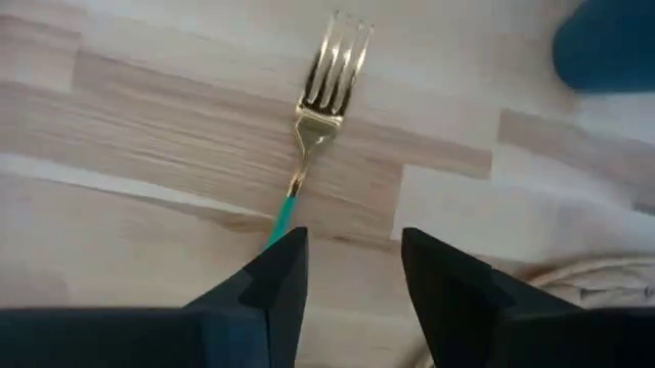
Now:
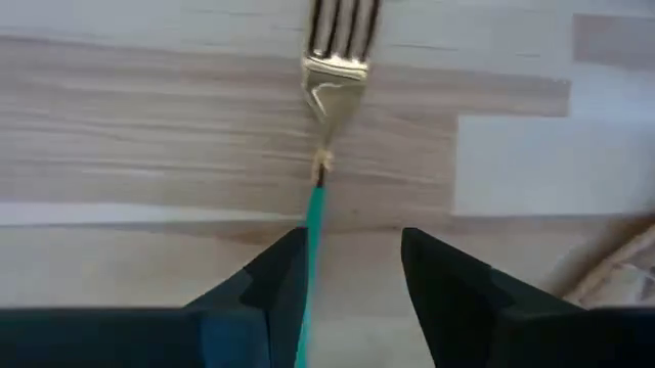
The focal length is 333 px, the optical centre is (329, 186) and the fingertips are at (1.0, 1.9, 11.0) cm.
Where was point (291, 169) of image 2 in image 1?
[272, 180]
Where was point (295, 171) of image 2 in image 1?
[274, 182]
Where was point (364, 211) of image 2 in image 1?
[323, 222]
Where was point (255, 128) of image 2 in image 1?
[252, 146]
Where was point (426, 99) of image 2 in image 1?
[381, 149]
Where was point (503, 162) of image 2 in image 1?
[434, 205]
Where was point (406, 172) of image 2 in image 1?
[359, 199]
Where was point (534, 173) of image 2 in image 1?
[458, 218]
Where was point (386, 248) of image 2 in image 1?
[337, 255]
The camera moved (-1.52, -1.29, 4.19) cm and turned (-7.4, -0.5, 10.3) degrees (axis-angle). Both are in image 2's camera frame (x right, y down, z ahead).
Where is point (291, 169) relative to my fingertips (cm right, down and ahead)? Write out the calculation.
Match in image 1: (272, 180)
Lens distortion: small
Corrected for the turn = (272, 180) rotated by (7.4, 0.5, -10.3) degrees = (270, 147)
Parallax in y = 147 - 169 = -22 px
Pixels from centre = 147 - 186 = -39 px
Depth = (focal length * move down - pixels from centre * move ahead) / parallax = (333 * (-1.29) - (-39) * 4.19) / (-22) = (-429.57 - (-163.41)) / (-22) = -266.16 / (-22) = 12.1 cm
Right of the camera = (x - centre x) * depth / focal length = (291 - 329) * 12.1 / 333 = -1.4 cm
Down from the camera = (y - centre y) * depth / focal length = (169 - 186) * 12.1 / 333 = -0.6 cm
Offset = (right, down, depth) - fingertips = (-1.4, -0.6, 12.1) - (1.0, 1.9, 11.0) = (-2.4, -2.5, 1.1) cm
If I closed now, would that point be between the fingertips? no
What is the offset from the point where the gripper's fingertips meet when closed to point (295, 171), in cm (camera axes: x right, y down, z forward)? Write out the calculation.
Match in image 1: (274, 182)
Lens distortion: small
Corrected for the turn = (274, 182) rotated by (7.4, 0.5, -10.3) degrees = (273, 149)
Parallax in x = 273 - 295 = -22 px
Pixels from centre = 273 - 329 = -56 px
Depth = (focal length * move right - pixels from centre * move ahead) / parallax = (333 * (-1.52) - (-56) * 4.19) / (-22) = (-506.16 - (-234.64)) / (-22) = -271.52 / (-22) = 12.3 cm
Right of the camera = (x - centre x) * depth / focal length = (295 - 329) * 12.3 / 333 = -1.3 cm
Down from the camera = (y - centre y) * depth / focal length = (171 - 186) * 12.3 / 333 = -0.6 cm
Offset = (right, down, depth) - fingertips = (-1.3, -0.6, 12.3) - (1.0, 1.9, 11.0) = (-2.3, -2.5, 1.3) cm
If I closed now, would that point be between the fingertips? no
